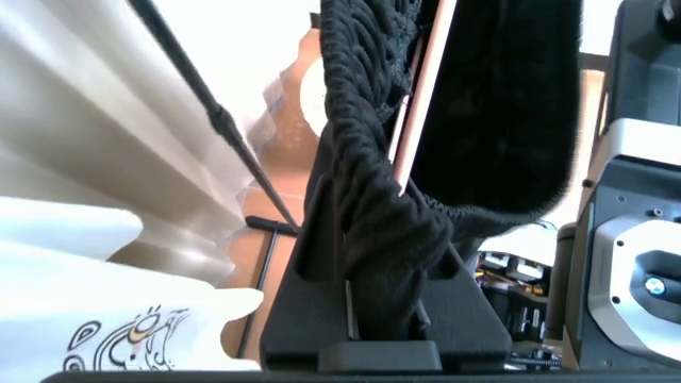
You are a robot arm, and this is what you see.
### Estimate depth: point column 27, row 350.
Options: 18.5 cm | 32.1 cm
32.1 cm

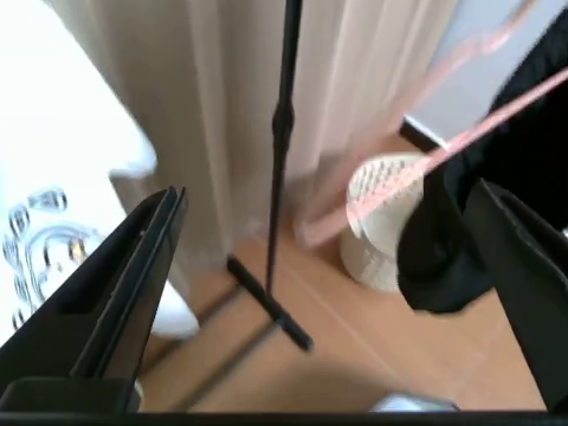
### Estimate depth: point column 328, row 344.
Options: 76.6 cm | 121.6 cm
121.6 cm

